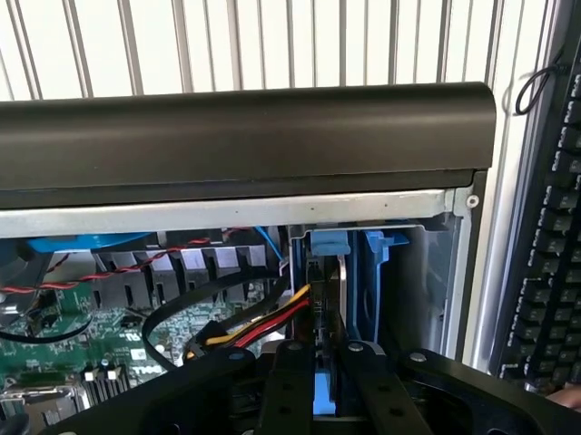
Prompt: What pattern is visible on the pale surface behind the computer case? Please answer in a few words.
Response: Parallel ridges or stripes

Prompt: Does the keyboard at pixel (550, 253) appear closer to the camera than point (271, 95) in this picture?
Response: No.

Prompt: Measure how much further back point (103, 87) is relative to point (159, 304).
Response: Roughly 0.048 metres.

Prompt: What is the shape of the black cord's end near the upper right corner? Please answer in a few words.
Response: A rounded loop

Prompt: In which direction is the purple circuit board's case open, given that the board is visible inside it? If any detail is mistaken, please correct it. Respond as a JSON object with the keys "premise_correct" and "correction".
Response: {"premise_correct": false, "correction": "The circuit board is green, not purple."}

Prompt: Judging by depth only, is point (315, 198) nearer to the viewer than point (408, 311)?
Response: Yes.

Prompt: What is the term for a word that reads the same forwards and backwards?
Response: Such a word is called a palindrome.

